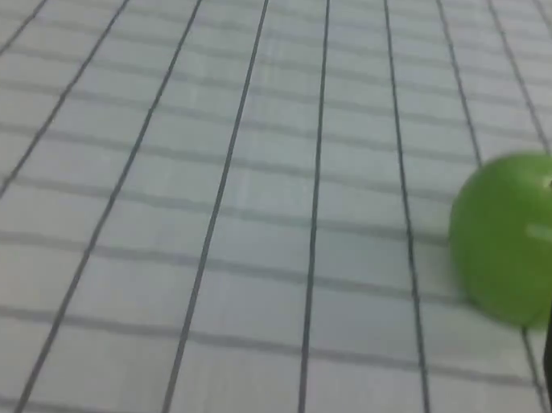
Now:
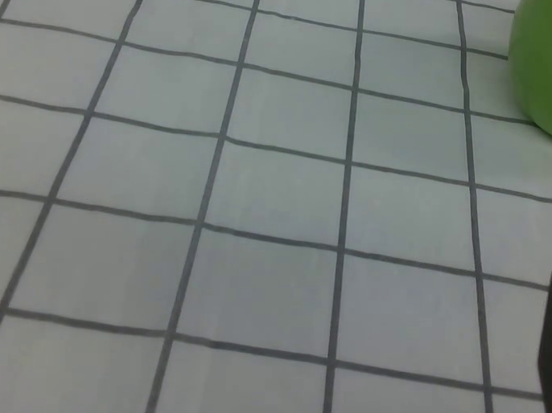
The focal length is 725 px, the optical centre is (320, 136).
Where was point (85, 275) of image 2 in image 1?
out of view
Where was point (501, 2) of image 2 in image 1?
[442, 193]
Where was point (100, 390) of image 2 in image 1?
out of view
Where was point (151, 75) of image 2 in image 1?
[118, 279]
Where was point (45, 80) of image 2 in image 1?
[17, 290]
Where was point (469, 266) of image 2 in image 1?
out of view
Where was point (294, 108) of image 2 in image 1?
[252, 303]
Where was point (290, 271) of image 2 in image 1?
out of view
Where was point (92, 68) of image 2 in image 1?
[63, 275]
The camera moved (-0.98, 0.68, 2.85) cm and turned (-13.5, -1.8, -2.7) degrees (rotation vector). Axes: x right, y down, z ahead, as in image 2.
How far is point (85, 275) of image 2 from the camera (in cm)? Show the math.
In image 1: out of view, so can't triangulate
Estimated depth ≈ 22.1 cm
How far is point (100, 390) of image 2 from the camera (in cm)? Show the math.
In image 1: out of view, so can't triangulate
Estimated depth ≈ 20.0 cm
